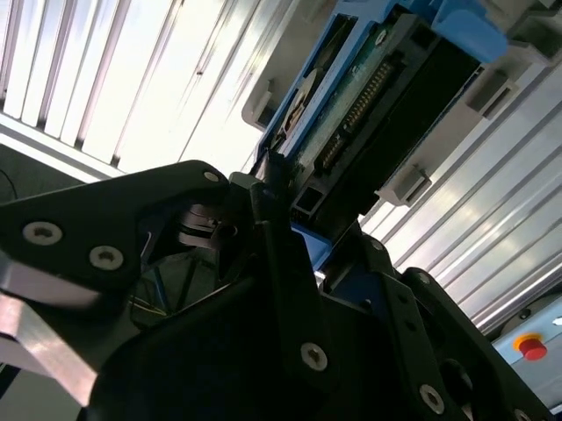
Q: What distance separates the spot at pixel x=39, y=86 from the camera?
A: Roughly 33.8 cm.
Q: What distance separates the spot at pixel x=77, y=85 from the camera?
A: Roughly 33.7 cm.
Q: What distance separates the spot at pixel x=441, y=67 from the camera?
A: Roughly 9.9 cm.
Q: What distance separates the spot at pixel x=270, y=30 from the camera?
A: Roughly 30.9 cm.
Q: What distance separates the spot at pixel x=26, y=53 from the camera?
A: Roughly 32.1 cm.
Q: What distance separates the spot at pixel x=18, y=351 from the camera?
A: Roughly 7.4 cm.
